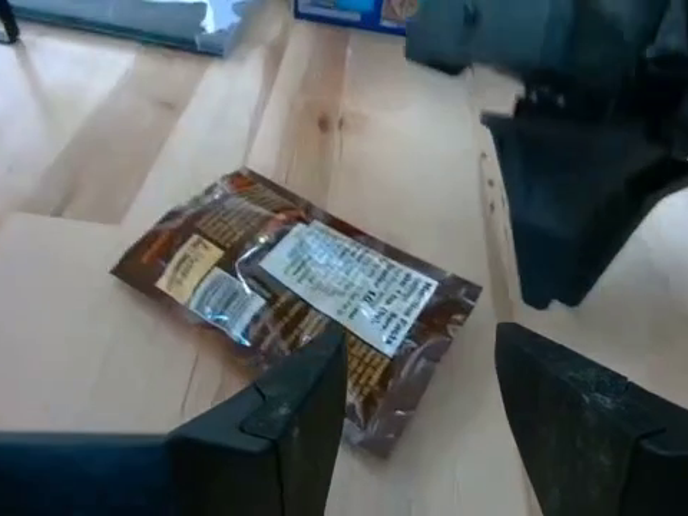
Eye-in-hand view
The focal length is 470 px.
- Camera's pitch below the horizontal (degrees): 48
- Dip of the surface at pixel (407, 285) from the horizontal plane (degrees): 2
